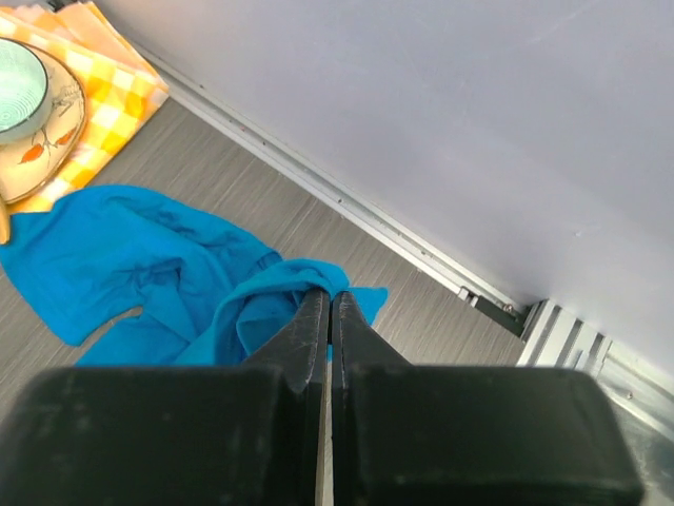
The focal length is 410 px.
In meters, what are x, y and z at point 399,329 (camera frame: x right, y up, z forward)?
(0.067, -0.085, 0.455)

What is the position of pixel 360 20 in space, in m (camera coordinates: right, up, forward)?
(0.016, 0.167, 0.296)

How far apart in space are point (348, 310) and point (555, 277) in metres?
0.389

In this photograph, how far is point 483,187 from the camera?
37.6 cm

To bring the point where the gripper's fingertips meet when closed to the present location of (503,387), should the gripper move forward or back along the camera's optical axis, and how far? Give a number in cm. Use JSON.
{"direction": "back", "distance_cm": 11.6}

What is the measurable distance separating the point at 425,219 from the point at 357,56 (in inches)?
8.33

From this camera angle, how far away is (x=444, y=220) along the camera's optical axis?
46.1cm

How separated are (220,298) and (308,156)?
197mm

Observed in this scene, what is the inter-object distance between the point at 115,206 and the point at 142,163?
6.2 centimetres

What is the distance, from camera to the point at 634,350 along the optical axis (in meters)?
0.468

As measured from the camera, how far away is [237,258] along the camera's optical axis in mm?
439

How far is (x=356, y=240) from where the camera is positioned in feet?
1.565

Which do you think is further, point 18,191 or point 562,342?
point 562,342

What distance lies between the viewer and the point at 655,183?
0.271 metres

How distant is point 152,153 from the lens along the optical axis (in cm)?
47.4

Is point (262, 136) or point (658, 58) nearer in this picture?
point (658, 58)

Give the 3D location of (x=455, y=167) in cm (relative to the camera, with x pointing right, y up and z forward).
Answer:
(10.7, 7.8, 37.6)

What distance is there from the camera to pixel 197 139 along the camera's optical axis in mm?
486

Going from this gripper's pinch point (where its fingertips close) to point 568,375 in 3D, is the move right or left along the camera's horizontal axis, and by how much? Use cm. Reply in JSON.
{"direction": "right", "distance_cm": 2.3}

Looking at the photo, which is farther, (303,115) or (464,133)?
(303,115)

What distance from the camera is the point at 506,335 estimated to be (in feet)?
1.533

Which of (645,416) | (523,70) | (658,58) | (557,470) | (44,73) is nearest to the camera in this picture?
(557,470)

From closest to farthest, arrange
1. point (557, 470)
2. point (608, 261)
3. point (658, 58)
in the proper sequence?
point (557, 470), point (658, 58), point (608, 261)

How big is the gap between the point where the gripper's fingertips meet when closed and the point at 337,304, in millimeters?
24

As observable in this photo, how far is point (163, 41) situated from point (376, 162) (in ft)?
0.962

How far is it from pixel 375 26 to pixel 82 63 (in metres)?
0.355

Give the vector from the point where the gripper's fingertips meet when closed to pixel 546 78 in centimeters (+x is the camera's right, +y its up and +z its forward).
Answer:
(13.1, 12.6, 10.4)
